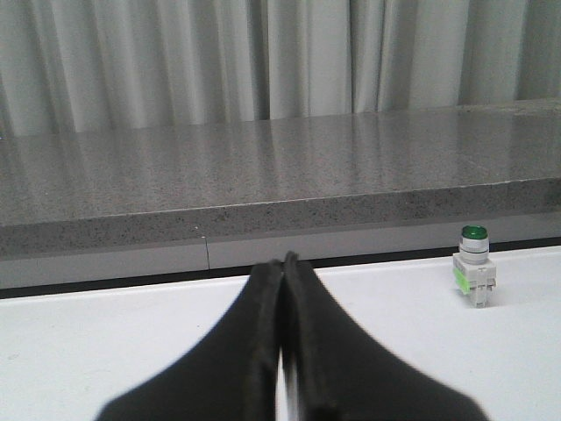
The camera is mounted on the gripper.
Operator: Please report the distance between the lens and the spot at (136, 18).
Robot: ~104.0 cm
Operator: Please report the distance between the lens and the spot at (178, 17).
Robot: ~105.4 cm
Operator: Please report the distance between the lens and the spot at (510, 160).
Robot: ~61.1 cm
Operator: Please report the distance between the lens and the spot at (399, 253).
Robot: ~56.5 cm
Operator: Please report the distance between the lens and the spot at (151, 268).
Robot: ~54.1 cm
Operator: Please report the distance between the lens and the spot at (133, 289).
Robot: ~52.9 cm
